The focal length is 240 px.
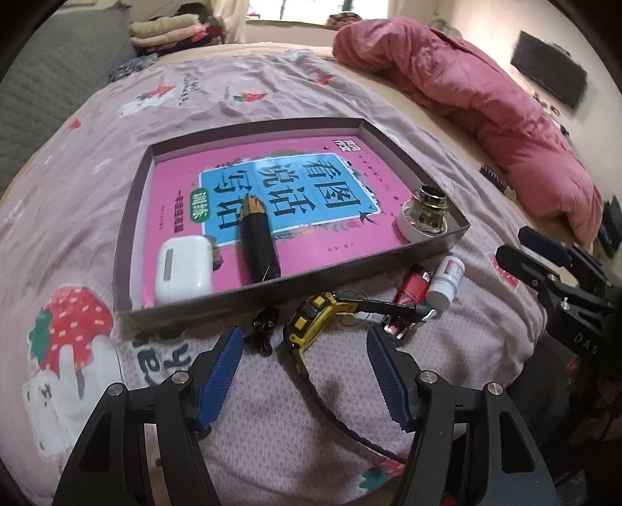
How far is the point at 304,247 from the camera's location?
194 mm

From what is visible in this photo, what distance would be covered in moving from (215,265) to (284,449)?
5.57 inches

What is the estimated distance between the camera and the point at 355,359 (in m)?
0.160

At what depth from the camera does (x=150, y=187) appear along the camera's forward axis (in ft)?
0.707

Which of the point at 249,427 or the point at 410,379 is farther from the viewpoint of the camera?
the point at 249,427

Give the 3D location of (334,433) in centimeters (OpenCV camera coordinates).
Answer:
(1.8, 10.8, 12.8)

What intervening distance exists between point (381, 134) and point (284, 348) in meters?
0.292

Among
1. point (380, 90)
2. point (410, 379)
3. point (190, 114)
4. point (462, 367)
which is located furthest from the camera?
point (380, 90)

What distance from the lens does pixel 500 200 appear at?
0.319 metres

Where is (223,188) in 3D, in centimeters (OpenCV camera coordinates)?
(-8.5, -8.0, 22.6)

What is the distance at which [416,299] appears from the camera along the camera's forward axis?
0.606ft

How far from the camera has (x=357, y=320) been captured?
179mm

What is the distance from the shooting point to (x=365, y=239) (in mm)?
207

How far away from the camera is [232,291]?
0.134 m

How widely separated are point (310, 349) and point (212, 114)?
397mm

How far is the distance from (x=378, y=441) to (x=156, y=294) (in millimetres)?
181

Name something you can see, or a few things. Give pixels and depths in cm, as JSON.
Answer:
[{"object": "shallow brown box", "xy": [128, 218], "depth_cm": 16.4}, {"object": "red tube", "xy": [414, 282], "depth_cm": 19.5}, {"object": "black lighter", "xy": [259, 239], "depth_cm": 16.7}, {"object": "pink book", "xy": [303, 187], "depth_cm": 23.5}, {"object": "yellow watch", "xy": [315, 315], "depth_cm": 14.5}, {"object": "white earbud case", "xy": [183, 271], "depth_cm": 14.8}]

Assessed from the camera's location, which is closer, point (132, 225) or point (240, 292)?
point (240, 292)
